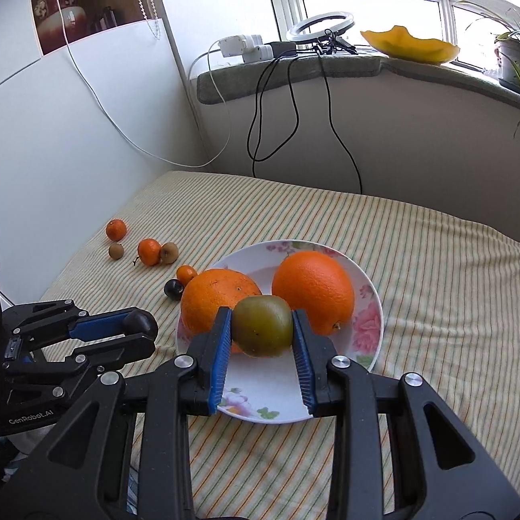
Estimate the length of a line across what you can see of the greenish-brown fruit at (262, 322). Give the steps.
True size ≈ 2.9 cm
Opposite edges: (262, 295), (262, 357)
Apparent size = 357 − 295 = 62 px
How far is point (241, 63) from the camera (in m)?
0.442
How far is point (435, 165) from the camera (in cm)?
33.5
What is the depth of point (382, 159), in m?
0.393
